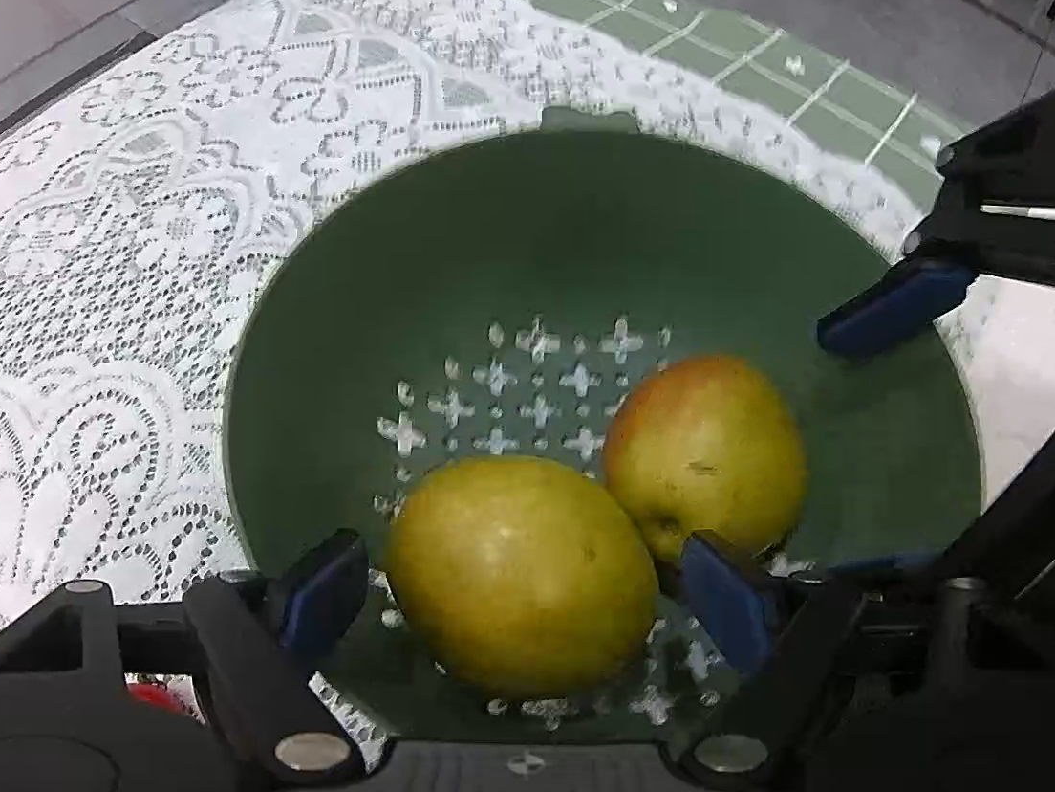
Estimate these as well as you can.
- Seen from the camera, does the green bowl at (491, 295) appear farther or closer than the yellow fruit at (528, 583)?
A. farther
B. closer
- A
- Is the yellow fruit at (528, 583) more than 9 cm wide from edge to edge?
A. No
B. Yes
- A
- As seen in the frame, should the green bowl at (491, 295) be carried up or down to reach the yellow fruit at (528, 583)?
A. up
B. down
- B
